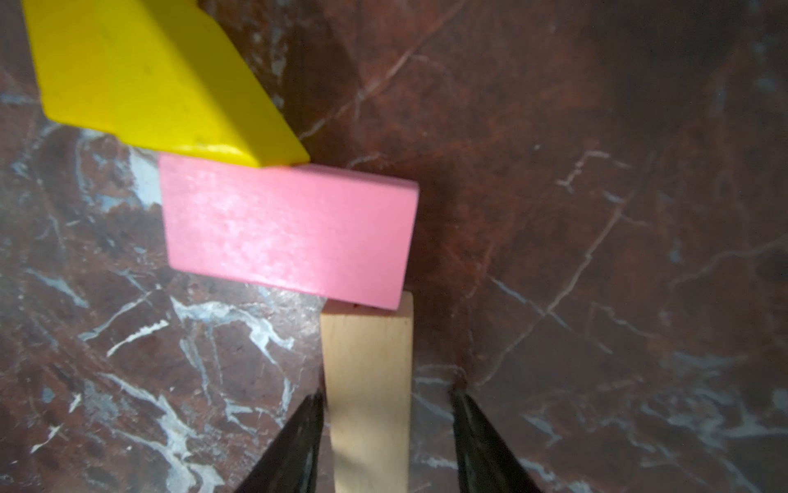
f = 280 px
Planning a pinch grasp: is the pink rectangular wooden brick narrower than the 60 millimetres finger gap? yes
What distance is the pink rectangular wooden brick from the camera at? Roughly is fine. 66 millimetres
